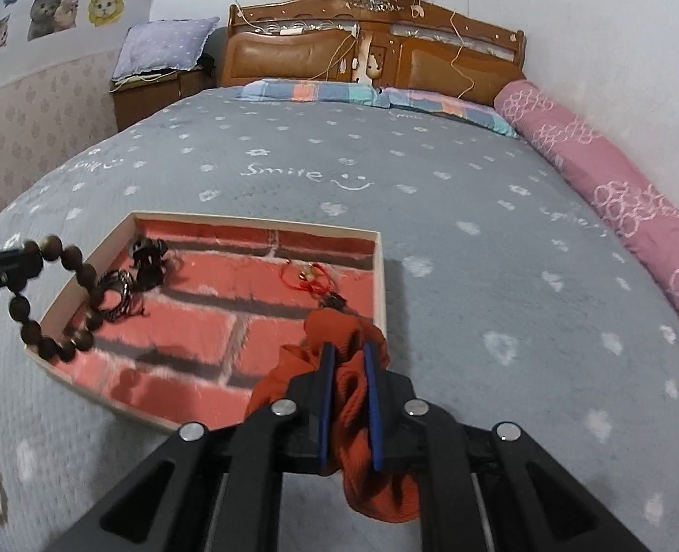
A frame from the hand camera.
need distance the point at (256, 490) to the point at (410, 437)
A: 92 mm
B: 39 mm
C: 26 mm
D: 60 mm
B
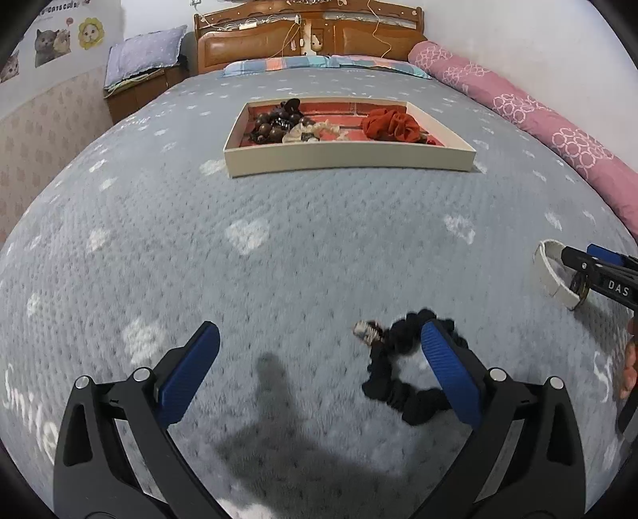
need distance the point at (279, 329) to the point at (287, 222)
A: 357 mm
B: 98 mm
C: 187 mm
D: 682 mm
B
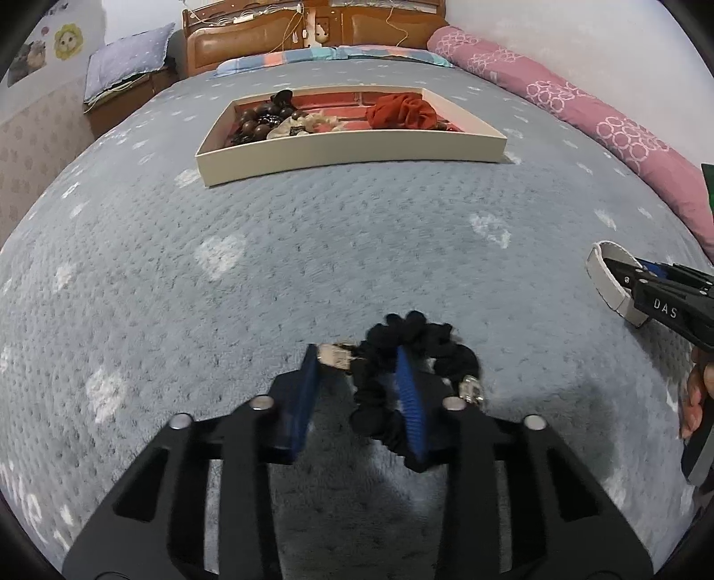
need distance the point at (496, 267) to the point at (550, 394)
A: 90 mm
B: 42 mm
A
